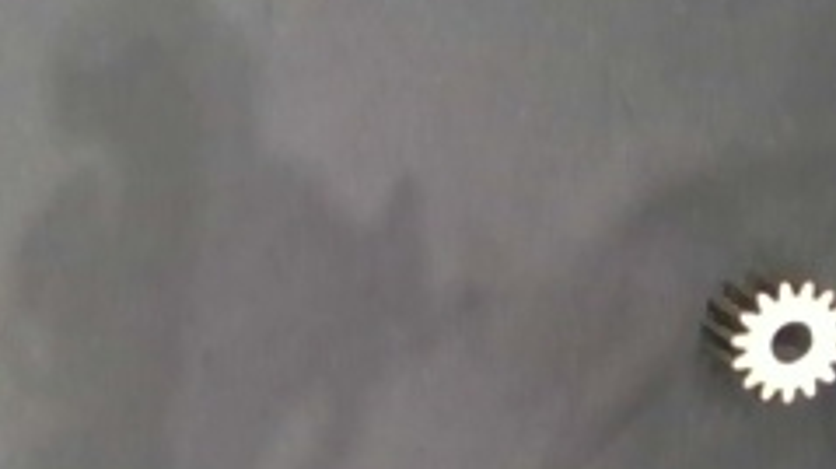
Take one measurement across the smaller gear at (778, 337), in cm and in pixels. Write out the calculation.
True size ≈ 3.9 cm
Edges: (778, 285), (778, 400)
Size in the image = 400 - 285 = 115 px
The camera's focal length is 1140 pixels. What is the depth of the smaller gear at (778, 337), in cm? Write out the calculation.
Depth = focal length · true size / size in the image = 1140 · 3.9 / 115 = 38.7 cm
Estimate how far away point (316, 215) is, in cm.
37.5
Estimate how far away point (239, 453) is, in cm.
39.5
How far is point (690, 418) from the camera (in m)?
0.409
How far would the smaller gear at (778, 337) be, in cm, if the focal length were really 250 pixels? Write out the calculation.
Depth = focal length · true size / size in the image = 250 · 3.9 / 115 = 8.5 cm
